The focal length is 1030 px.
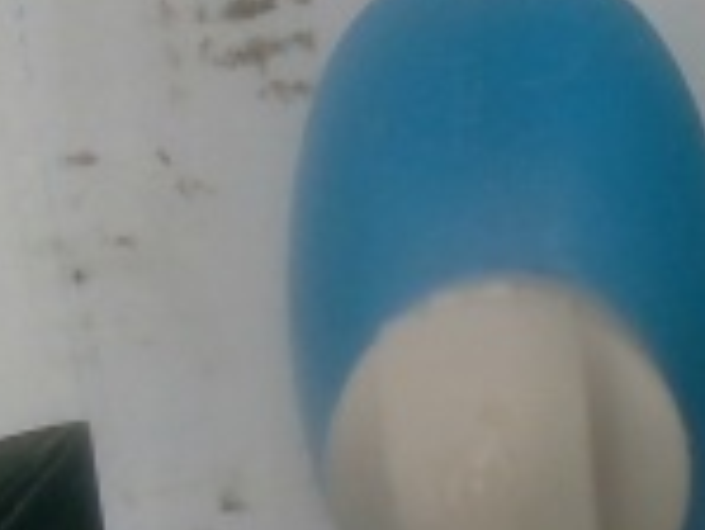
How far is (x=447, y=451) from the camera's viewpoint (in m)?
0.083

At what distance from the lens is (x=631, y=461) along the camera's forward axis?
85 millimetres

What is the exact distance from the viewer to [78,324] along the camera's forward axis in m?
0.301

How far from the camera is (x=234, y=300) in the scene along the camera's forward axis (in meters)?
0.291

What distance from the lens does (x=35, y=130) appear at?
295 millimetres

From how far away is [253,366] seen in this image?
0.293 m

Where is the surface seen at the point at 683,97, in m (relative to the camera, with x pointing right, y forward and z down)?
(0.084, 0.258, -0.043)

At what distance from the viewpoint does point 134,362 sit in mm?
299

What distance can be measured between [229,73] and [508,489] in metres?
0.216

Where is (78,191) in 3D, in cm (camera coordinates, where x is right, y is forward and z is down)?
(-7.3, 29.5, -1.9)

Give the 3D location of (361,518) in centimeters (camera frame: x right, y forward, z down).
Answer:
(0.1, 8.8, 2.2)

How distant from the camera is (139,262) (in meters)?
0.295

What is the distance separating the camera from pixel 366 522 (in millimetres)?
88
